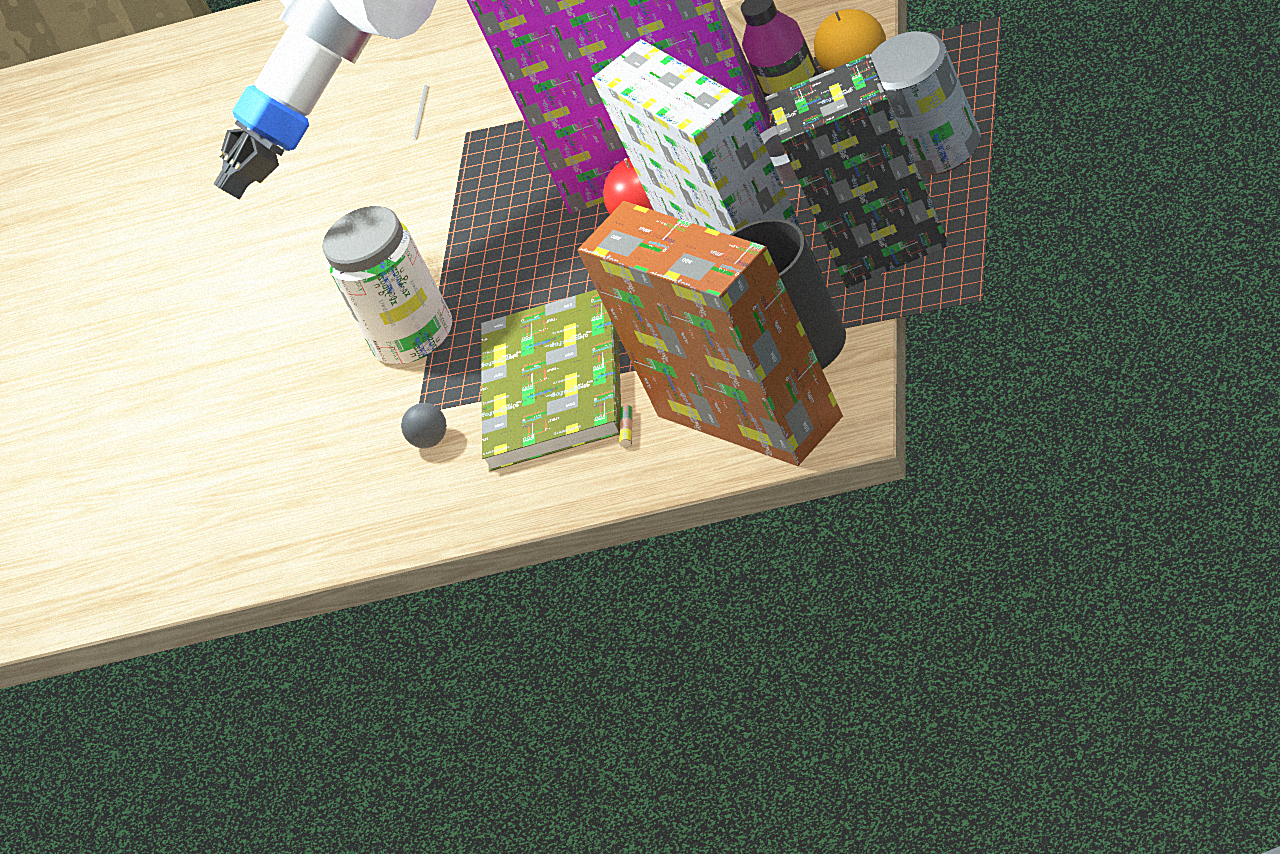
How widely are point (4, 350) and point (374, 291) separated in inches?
18.19

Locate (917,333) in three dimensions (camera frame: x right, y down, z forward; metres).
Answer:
(0.300, -0.101, 5.904)

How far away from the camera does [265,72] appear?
4794 mm

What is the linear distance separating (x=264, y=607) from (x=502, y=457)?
242 mm

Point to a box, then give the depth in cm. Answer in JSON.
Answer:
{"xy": [711, 332], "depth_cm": 450.9}

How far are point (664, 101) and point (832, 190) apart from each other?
16.2cm

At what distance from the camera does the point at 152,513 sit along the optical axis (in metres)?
4.837

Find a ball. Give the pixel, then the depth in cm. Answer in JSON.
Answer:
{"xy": [423, 425], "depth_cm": 474.1}

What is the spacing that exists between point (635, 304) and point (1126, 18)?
5.678ft

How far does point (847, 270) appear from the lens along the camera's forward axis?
471.1cm

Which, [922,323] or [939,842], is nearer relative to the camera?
[939,842]

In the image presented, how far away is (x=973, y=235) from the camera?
185.64 inches

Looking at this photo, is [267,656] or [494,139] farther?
[267,656]

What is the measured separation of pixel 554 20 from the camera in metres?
4.791

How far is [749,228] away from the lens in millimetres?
4650

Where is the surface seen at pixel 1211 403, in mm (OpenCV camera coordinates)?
(592, -24, 5664)

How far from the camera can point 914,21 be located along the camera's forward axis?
629.6 centimetres

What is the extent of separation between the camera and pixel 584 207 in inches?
194.04

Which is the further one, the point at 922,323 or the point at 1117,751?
the point at 922,323
